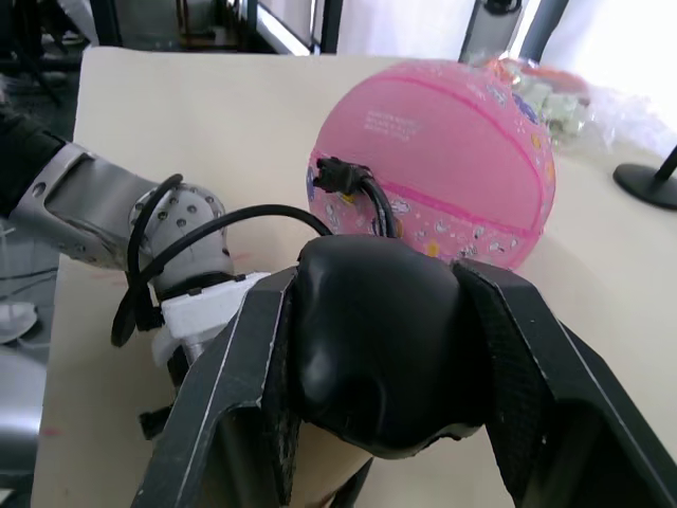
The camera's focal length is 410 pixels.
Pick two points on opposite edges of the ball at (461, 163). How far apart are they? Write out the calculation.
Actual size ~ 16.3 cm
Edge pixels: (321, 129), (554, 187)
Apparent size = sqrt((554 - 321)**2 + (187 - 129)**2) = 240 px
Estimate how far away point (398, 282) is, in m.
0.076
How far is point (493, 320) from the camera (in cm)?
7.2
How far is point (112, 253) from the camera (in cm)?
25.7
